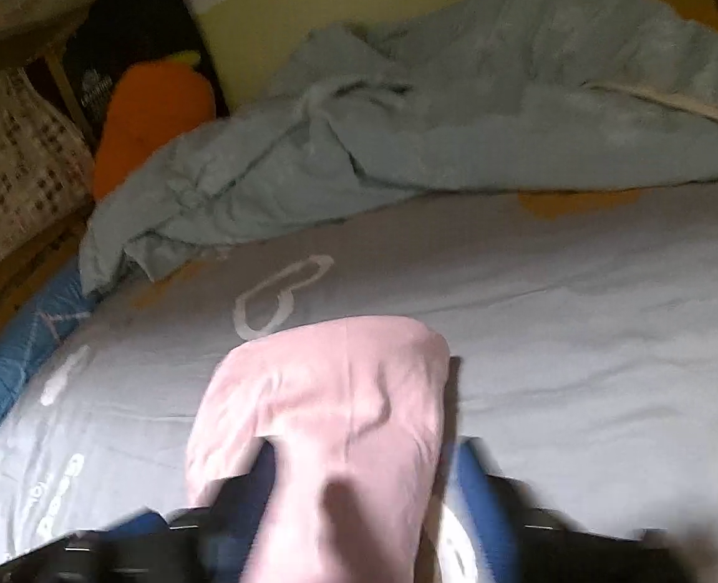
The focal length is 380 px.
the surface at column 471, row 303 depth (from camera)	0.265 metres
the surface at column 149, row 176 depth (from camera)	0.694 metres
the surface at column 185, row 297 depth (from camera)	0.508 metres
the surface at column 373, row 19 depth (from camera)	0.764 metres
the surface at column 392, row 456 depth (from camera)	0.150 metres
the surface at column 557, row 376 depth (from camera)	0.180 metres
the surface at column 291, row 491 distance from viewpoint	0.137 metres
